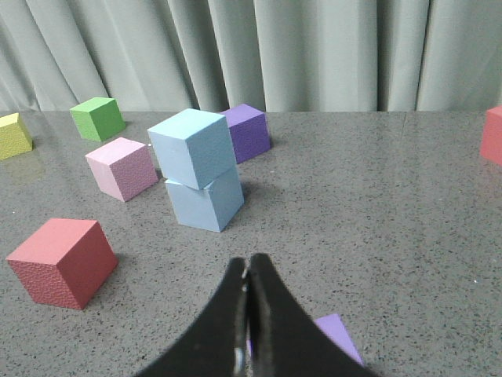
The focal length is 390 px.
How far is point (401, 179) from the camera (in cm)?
45.9
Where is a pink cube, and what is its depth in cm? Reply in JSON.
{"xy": [121, 165], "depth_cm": 50.4}
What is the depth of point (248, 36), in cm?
69.2
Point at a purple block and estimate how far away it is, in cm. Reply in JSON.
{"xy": [246, 121], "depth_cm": 53.7}
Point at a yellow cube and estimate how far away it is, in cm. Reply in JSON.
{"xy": [16, 141], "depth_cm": 72.3}
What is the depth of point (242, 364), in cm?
6.7
